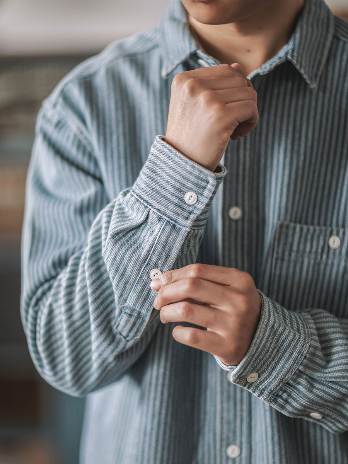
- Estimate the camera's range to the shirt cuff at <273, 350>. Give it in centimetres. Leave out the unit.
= 59.2
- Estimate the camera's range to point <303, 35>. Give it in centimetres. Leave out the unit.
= 65.0
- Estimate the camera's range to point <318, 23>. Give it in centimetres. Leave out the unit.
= 67.2
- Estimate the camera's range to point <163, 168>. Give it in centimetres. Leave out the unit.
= 57.2
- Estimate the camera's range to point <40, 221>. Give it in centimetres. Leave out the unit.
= 71.3
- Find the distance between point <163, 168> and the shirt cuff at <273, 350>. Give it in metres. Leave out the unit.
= 0.201
